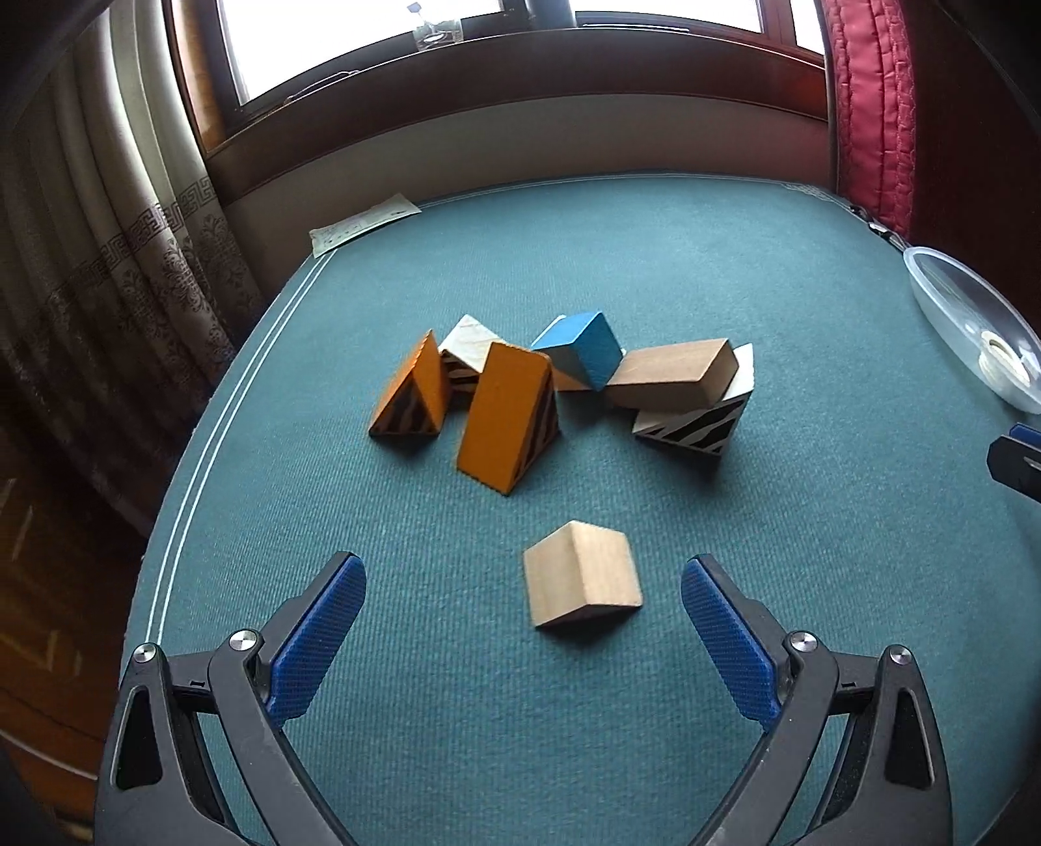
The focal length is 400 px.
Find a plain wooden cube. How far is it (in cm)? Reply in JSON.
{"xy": [580, 574], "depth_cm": 12.0}
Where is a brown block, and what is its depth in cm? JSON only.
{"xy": [677, 377], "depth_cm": 14.3}
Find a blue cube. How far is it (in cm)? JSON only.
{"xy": [580, 345], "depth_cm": 16.8}
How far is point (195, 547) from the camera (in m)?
0.170
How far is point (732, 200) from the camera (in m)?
0.359
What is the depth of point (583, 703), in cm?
11.0
